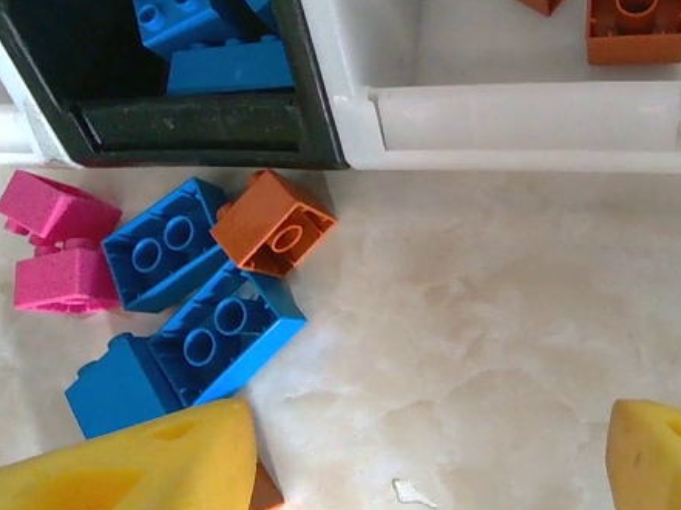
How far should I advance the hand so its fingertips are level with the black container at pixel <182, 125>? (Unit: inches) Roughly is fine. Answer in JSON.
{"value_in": 6}
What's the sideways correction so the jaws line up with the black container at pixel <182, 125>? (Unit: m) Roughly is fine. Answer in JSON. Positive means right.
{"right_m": -0.09}
